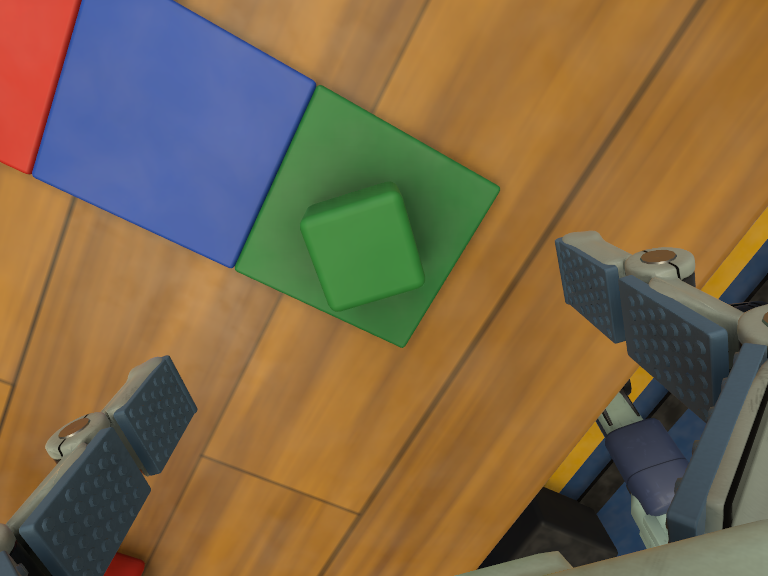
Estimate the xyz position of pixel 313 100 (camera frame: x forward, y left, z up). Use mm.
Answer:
(282, 41, 110)

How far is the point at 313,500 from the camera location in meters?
0.395

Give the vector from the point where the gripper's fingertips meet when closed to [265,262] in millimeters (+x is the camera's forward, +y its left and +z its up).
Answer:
(145, 72, 31)

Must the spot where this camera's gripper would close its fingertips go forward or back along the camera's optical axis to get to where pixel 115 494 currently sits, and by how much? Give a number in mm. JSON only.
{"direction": "back", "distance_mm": 44}

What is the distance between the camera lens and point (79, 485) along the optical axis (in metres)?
0.115

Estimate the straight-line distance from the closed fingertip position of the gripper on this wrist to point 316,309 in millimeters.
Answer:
170

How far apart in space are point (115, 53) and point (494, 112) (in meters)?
0.221

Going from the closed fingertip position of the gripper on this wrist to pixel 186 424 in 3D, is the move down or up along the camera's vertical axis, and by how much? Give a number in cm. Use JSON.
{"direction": "down", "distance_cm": 3.4}

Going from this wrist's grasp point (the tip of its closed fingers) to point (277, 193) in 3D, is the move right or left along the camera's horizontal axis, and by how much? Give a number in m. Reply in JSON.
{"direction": "left", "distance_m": 0.061}

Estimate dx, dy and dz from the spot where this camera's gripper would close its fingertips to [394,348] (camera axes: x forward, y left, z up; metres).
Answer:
(0.179, -0.013, -0.030)

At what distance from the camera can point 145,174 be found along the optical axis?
0.292 m

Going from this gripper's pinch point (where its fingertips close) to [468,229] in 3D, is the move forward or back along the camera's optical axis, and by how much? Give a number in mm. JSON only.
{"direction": "forward", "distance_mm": 144}

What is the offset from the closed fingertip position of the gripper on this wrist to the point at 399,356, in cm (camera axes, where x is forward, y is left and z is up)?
(18.1, -1.7, -3.6)

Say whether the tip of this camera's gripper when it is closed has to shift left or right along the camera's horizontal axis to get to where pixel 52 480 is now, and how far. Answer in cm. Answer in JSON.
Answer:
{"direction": "left", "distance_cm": 7.4}

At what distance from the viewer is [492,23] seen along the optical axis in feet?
0.909

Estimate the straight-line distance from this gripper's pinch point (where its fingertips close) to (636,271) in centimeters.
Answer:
8.6

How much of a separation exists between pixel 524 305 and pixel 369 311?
0.362ft

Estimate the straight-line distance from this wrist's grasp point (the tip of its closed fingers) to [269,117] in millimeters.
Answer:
173

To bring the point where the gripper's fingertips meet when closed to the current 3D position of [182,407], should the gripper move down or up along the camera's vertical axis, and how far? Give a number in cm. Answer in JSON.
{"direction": "down", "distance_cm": 2.7}

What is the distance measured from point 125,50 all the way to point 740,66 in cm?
36.2
